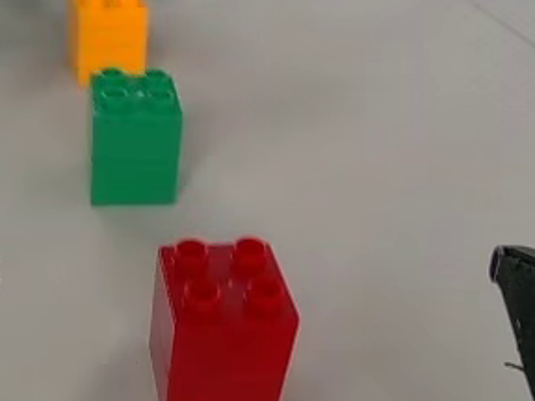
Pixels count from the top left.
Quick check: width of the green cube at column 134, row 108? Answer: About 3.1 cm
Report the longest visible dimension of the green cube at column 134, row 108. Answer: About 4.7 cm
